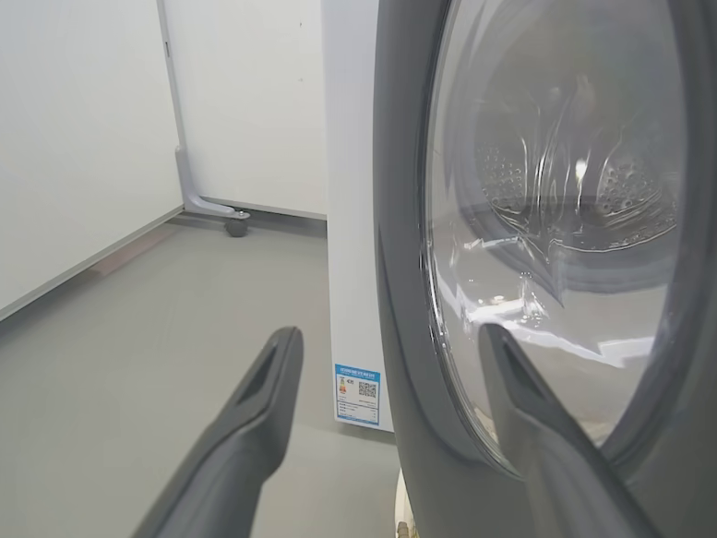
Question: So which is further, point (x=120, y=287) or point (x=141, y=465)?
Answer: Point (x=120, y=287).

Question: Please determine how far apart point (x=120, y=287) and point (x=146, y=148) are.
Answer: 35.3 cm.

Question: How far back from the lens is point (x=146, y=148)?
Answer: 113.3 cm.

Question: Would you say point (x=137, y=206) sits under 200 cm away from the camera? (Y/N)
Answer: Y.

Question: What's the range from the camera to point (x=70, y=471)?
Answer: 60.3 cm.

